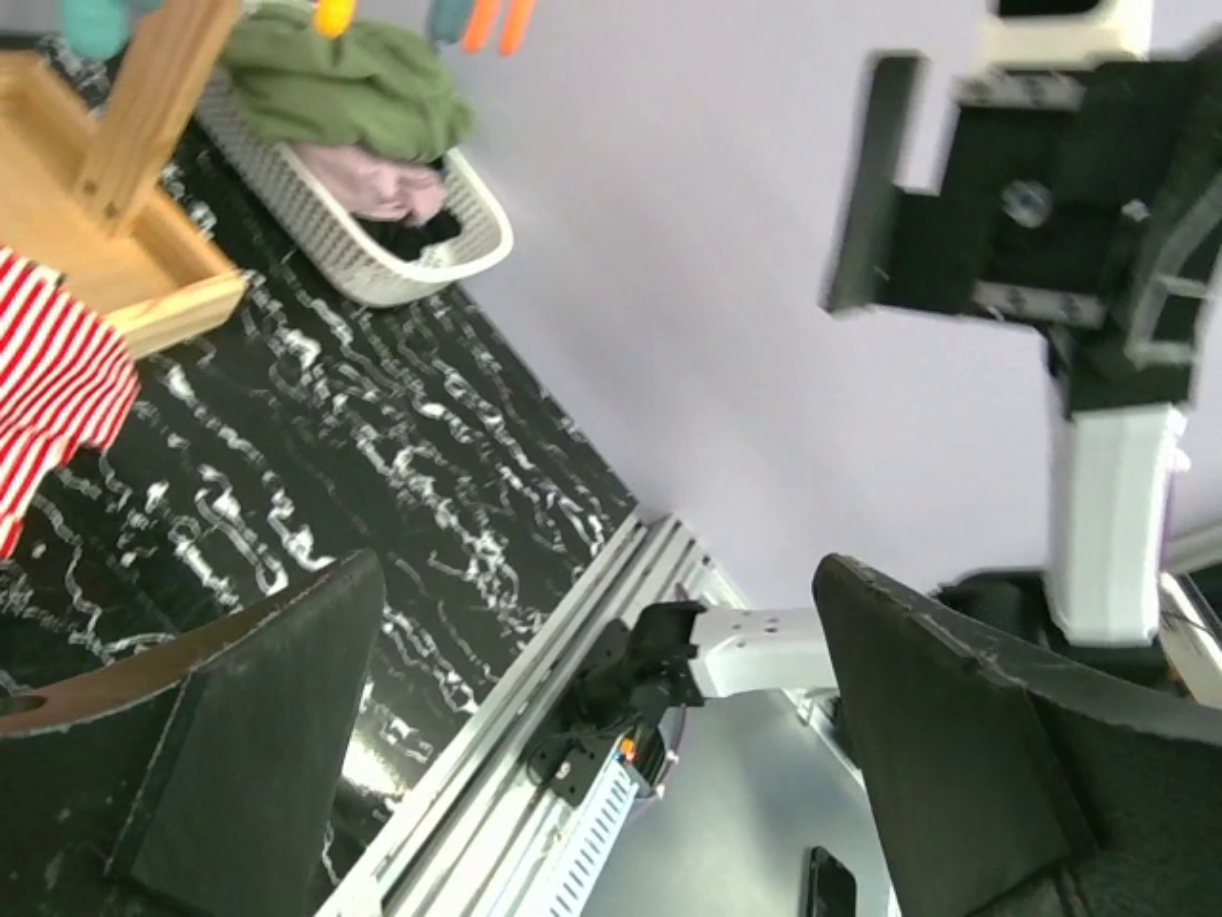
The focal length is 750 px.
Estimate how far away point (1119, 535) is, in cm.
42.5
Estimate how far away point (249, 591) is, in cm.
54.2
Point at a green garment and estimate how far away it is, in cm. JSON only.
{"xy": [371, 86], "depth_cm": 66.0}
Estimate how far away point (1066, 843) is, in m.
0.070
